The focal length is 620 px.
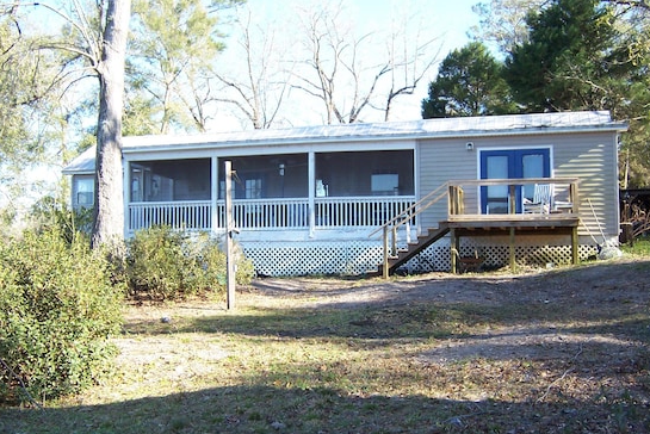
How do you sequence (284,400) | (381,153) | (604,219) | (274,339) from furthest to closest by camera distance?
(381,153) → (604,219) → (274,339) → (284,400)

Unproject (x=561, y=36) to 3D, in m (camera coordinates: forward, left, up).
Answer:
(22.00, -8.26, 6.31)

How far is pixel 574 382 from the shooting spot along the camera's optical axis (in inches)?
202

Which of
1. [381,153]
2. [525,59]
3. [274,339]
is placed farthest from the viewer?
[525,59]

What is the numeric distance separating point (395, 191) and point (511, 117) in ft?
12.4

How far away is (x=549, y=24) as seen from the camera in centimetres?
2265

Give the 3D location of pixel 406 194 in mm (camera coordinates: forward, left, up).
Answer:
(17858, -2319, 628)

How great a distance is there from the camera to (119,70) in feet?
41.5

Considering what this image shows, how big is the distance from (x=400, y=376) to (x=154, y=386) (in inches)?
91.7

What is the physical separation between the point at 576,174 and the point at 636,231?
4.71 metres

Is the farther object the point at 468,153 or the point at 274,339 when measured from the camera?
the point at 468,153

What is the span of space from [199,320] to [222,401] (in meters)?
4.31

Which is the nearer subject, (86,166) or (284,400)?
(284,400)

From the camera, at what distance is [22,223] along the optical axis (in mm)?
10234

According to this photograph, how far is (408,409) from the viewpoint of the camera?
4772 mm

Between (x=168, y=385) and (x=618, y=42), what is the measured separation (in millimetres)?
19976

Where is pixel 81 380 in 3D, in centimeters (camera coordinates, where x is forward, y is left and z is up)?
(566, 222, -150)

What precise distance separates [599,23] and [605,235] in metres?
8.35

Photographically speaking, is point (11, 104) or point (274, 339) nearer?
point (274, 339)

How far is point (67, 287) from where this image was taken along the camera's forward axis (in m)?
5.60

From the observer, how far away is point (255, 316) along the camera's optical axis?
9.81 meters

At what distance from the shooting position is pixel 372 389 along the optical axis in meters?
5.40

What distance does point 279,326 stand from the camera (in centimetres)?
889
